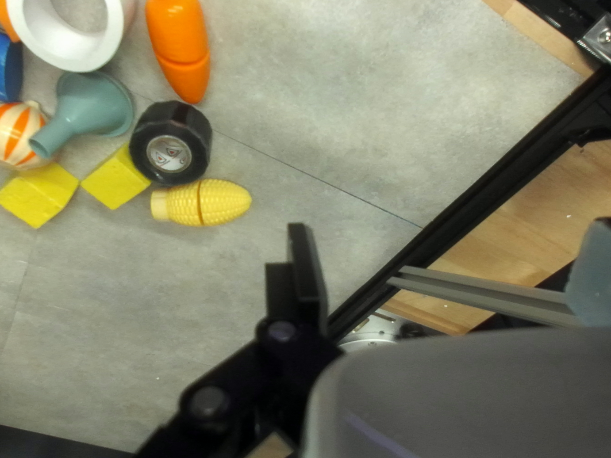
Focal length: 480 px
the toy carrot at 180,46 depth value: 276 millimeters
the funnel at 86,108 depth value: 311 millimeters
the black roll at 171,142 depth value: 322 millimeters
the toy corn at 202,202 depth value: 357 millimeters
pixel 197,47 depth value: 282 millimeters
